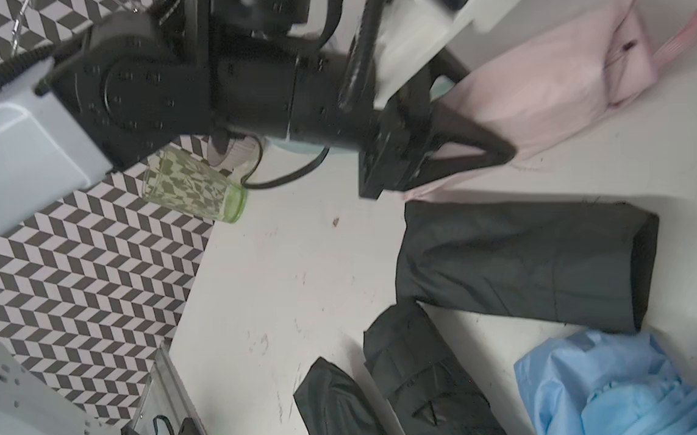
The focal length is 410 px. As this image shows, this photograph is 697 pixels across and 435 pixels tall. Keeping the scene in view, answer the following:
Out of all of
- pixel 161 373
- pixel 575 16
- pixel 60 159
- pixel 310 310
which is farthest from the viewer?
pixel 161 373

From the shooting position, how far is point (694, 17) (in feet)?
0.935

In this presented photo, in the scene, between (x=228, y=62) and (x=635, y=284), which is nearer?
(x=228, y=62)

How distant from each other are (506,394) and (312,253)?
0.780 ft

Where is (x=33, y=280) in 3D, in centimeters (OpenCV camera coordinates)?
(-48.9, 9.0, 55.7)

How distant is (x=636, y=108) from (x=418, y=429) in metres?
0.227

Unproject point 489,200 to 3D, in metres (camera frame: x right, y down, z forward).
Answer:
(0.102, -0.009, 0.332)

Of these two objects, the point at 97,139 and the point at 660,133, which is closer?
the point at 97,139

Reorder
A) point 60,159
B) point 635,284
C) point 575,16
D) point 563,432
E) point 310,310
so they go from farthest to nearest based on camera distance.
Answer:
1. point 310,310
2. point 575,16
3. point 635,284
4. point 563,432
5. point 60,159

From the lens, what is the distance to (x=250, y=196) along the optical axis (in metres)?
0.592

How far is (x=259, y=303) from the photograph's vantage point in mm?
493

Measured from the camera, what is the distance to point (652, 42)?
29.7 centimetres

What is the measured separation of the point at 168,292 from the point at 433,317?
0.545 m

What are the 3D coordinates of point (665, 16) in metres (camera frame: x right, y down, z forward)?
(0.186, -0.110, 0.297)

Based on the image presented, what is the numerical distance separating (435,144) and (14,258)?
61.4 cm

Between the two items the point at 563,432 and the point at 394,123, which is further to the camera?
the point at 394,123

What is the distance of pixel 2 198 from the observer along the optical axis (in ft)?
0.626

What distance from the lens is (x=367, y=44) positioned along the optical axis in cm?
23.7

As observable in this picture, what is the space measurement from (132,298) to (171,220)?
0.486ft

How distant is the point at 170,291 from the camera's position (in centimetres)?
70.2

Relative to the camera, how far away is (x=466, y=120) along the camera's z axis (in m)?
0.298

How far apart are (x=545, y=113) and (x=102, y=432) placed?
1.490ft

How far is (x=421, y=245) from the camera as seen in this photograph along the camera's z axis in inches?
12.79
